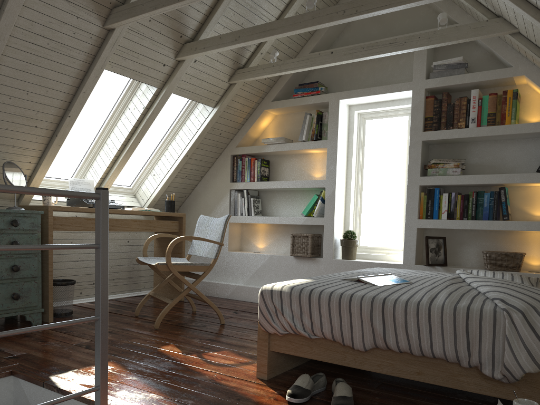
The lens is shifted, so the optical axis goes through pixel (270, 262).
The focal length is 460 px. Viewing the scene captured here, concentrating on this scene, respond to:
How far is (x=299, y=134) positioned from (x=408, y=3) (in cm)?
196

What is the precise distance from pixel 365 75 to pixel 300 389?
299cm

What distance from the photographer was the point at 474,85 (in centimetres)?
335

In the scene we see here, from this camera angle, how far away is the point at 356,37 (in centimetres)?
394

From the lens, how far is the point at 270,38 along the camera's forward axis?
2.88m

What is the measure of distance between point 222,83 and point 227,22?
539 millimetres

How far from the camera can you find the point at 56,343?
2.67m

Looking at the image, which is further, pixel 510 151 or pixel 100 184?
pixel 100 184

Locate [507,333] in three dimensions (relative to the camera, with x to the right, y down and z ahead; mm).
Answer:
(766, 229, 1498)

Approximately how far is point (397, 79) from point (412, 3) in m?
1.43

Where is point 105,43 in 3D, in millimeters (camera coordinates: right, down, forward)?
(-1014, -1353, 2862)

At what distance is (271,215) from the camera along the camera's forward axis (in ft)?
14.8

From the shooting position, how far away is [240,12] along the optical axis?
330 cm

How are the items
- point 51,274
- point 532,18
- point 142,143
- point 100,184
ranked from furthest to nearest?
point 142,143 → point 100,184 → point 51,274 → point 532,18

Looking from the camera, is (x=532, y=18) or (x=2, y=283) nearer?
(x=532, y=18)

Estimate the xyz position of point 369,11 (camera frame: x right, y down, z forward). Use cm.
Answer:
(54, -135, 250)

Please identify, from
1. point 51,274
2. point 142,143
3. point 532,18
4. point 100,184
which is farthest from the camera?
point 142,143

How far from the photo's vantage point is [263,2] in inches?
132

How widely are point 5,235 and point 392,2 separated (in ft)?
8.59

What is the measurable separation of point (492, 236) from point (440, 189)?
516mm

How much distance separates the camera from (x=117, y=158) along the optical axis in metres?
3.76

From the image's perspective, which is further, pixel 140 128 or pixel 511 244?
pixel 140 128

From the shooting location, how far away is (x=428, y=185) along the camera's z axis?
3.48 m
